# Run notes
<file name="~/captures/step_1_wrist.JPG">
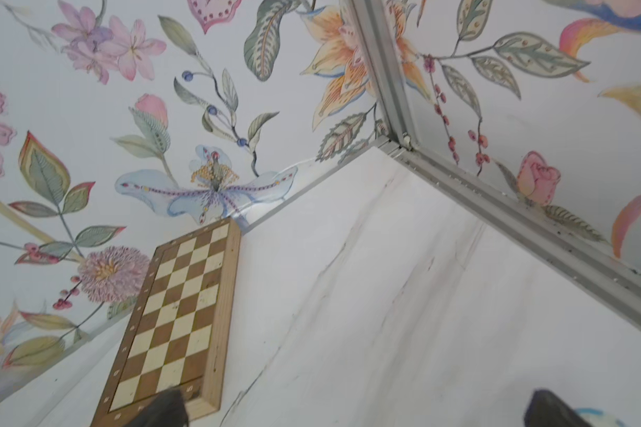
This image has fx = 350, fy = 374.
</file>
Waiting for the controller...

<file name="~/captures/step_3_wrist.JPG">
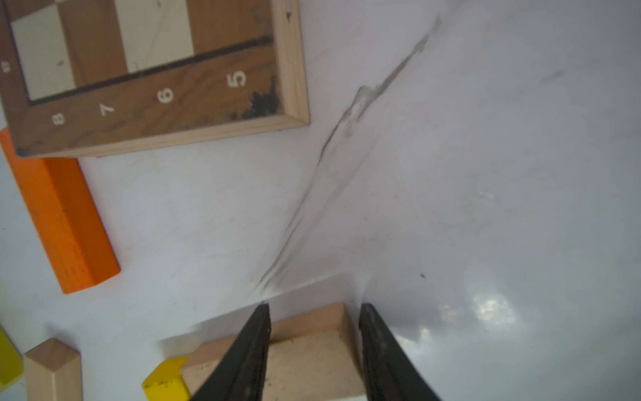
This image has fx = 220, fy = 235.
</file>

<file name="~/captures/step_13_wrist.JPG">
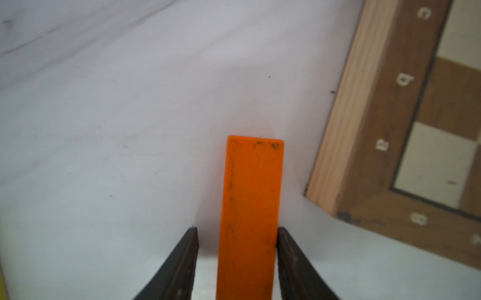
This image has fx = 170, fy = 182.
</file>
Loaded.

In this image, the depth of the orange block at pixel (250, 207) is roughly 0.081 metres.
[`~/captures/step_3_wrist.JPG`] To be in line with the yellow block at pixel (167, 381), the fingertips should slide 0.073 metres left.
